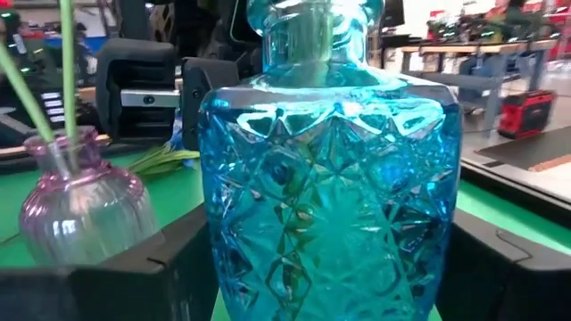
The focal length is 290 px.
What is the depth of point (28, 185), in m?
0.441
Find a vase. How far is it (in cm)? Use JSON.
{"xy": [332, 135], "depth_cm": 6.6}
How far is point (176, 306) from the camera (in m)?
0.062
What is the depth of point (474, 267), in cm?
6.6
